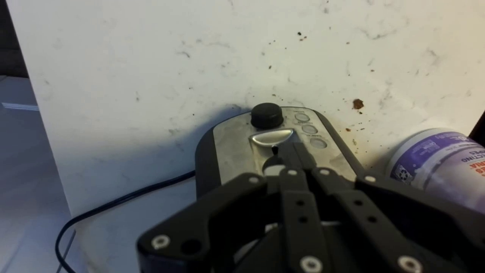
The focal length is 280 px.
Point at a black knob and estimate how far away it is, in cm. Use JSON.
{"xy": [267, 117], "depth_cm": 23.5}
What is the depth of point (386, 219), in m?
0.090
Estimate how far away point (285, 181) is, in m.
0.122
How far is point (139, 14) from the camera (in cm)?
22.5
